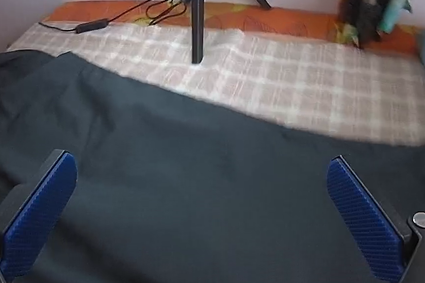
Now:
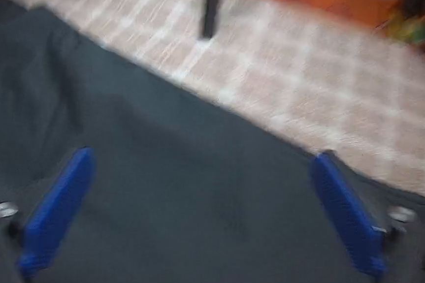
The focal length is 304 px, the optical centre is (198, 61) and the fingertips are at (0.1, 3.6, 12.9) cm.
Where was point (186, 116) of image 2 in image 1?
[189, 110]
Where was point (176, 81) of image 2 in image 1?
[179, 92]
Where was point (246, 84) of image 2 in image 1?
[228, 88]
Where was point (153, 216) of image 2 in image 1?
[174, 177]
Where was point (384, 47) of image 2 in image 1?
[330, 49]
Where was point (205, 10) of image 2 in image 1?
[194, 41]
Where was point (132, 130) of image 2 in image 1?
[152, 124]
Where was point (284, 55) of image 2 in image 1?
[253, 66]
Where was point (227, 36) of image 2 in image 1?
[211, 58]
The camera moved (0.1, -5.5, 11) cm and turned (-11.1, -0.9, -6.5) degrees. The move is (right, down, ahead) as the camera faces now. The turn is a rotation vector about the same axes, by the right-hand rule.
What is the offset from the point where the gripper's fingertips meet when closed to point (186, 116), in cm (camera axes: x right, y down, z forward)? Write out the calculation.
In image 1: (189, 110)
Lens distortion: small
Corrected for the turn = (189, 110) rotated by (11.1, 0.9, 6.5) degrees = (192, 50)
Shift in y = 50 - 116 = -66 px
Pixels from centre = 50 - 61 = -11 px
Depth = (focal length * move down - pixels from centre * move ahead) / shift = (304 * (-5.5) - (-11) * 11) / (-66) = (-1672 - (-121)) / (-66) = -1551 / (-66) = 23.5 cm
Right of the camera = (x - centre x) * depth / focal length = (186 - 198) * 23.5 / 304 = -0.9 cm
Down from the camera = (y - centre y) * depth / focal length = (116 - 61) * 23.5 / 304 = 4.3 cm
Offset = (right, down, depth) - fingertips = (-0.9, 4.3, 23.5) - (0.1, 3.6, 12.9) = (-1.0, 0.7, 10.6) cm
Between the fingers? no
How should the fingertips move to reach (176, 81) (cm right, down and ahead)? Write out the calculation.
In image 1: (179, 92)
Lens distortion: small
Corrected for the turn = (179, 92) rotated by (11.1, 0.9, 6.5) degrees = (184, 31)
Shift in y = 31 - 81 = -50 px
Pixels from centre = 31 - 61 = -30 px
Depth = (focal length * move down - pixels from centre * move ahead) / shift = (304 * (-5.5) - (-30) * 11) / (-50) = (-1672 - (-330)) / (-50) = -1342 / (-50) = 26.8 cm
Right of the camera = (x - centre x) * depth / focal length = (176 - 198) * 26.8 / 304 = -1.9 cm
Down from the camera = (y - centre y) * depth / focal length = (81 - 61) * 26.8 / 304 = 1.8 cm
Offset = (right, down, depth) - fingertips = (-1.9, 1.8, 26.8) - (0.1, 3.6, 12.9) = (-2.0, -1.8, 13.9) cm
Between the fingers? no
